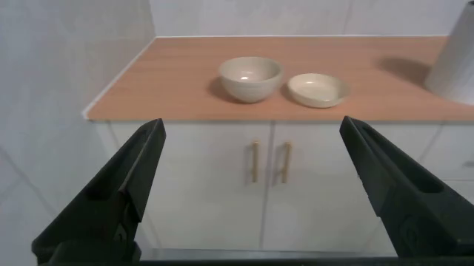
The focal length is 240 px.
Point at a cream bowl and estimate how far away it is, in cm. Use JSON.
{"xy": [250, 74], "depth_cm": 60.8}
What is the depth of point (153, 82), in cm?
65.9
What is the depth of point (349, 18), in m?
0.932
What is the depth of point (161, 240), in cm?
95.0
